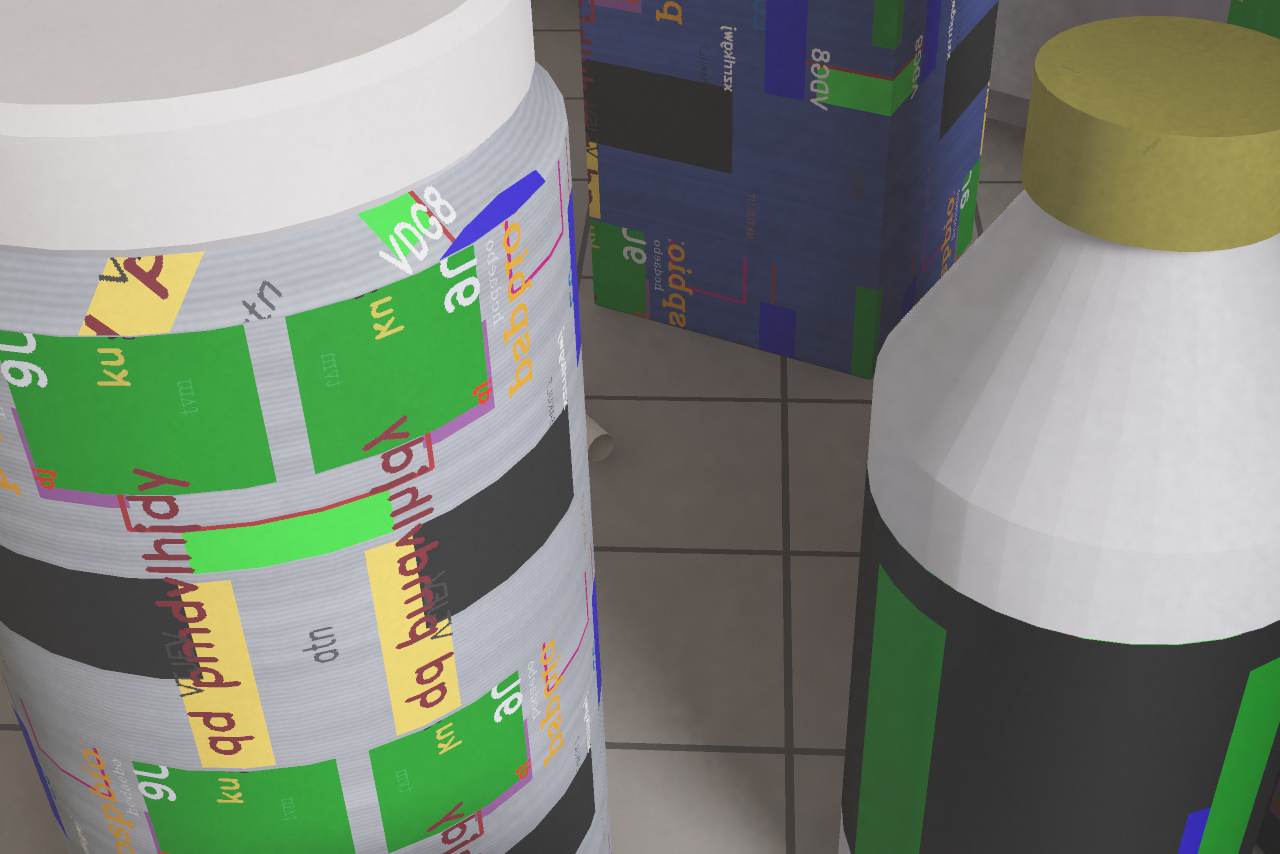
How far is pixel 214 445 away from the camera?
150mm

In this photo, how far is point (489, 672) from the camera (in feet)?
0.604

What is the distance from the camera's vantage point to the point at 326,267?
14.6 centimetres

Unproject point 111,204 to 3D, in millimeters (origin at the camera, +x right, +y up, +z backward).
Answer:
(-46, 19, -137)

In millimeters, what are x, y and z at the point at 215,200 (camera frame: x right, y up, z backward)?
(-37, 20, -139)

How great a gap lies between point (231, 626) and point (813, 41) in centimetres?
19.7

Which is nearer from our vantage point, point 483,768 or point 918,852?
point 483,768

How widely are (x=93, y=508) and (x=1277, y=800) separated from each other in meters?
0.183

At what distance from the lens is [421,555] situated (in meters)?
0.168

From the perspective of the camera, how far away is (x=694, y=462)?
1.103 feet

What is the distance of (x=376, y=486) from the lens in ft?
0.522

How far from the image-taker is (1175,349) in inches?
6.57

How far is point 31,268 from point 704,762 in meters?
0.160

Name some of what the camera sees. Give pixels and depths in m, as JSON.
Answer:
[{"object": "bottle", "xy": [1086, 480], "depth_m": 0.170}]

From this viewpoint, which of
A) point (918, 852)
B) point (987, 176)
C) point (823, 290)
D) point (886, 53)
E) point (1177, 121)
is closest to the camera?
point (1177, 121)

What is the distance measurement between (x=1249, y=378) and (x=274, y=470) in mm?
101

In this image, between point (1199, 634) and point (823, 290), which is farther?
point (823, 290)

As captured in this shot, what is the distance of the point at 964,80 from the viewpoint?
35.9cm
